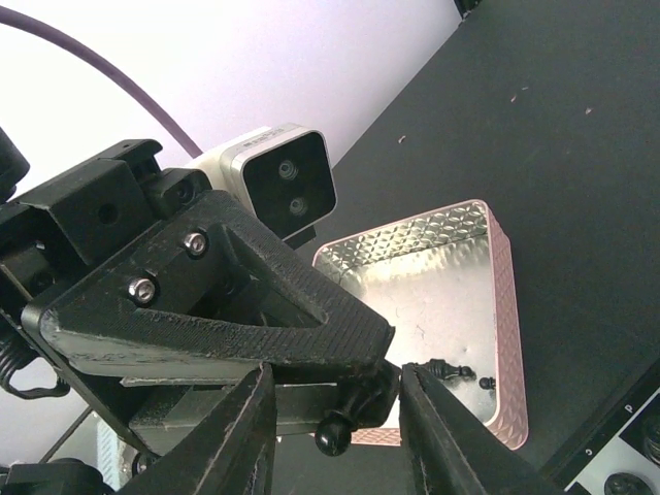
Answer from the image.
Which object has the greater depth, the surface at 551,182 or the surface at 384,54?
surface at 384,54

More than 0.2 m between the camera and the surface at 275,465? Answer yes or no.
yes

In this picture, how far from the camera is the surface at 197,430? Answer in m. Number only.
0.06

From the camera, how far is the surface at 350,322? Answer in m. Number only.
0.10

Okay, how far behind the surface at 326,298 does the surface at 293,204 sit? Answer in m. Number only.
0.07

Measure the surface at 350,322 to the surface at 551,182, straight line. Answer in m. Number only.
0.31

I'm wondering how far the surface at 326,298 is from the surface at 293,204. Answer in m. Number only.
0.08

